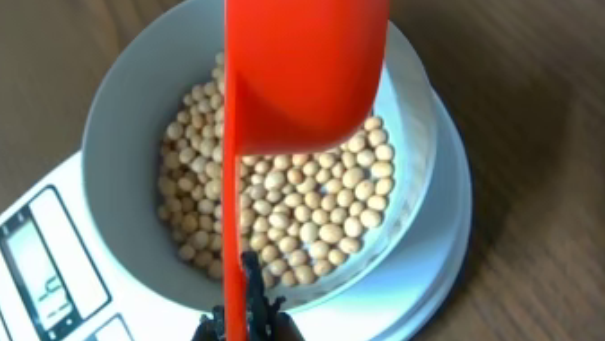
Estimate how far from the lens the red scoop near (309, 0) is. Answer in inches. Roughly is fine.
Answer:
4 inches
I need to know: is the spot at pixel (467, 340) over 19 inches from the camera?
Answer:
No
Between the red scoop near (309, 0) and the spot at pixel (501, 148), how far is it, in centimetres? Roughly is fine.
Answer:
18 centimetres
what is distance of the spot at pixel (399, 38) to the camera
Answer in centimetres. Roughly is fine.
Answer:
19 centimetres
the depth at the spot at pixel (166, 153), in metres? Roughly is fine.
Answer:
0.23 metres
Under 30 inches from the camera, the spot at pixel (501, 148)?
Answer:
Yes
